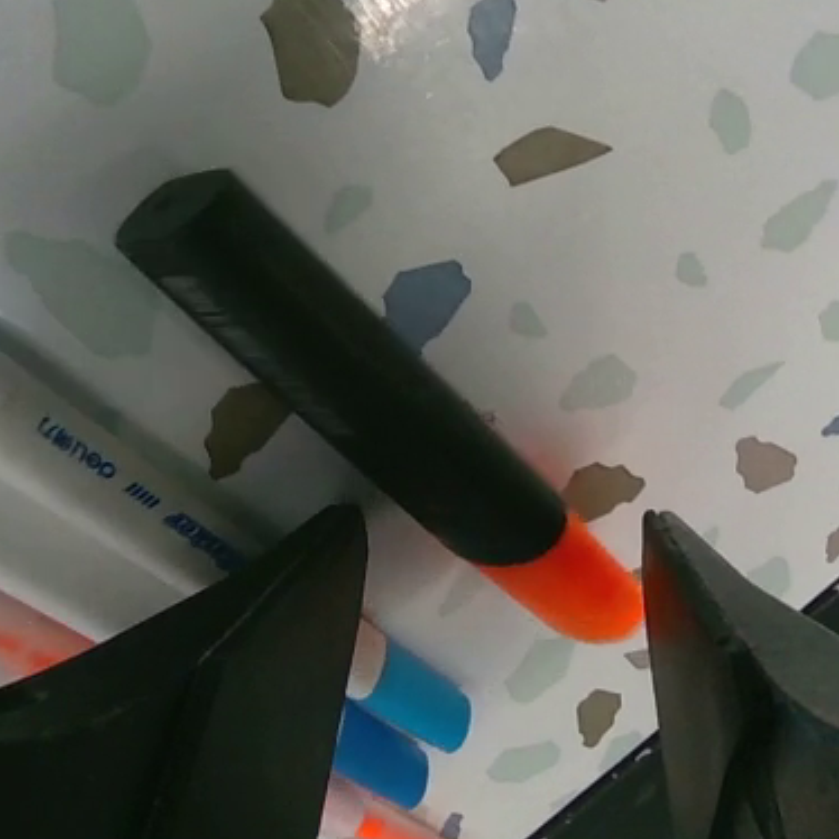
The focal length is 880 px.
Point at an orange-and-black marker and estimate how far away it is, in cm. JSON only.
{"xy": [203, 236], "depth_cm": 10.3}
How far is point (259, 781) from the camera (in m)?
0.094
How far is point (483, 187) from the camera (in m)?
0.130
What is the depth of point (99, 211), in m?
0.111
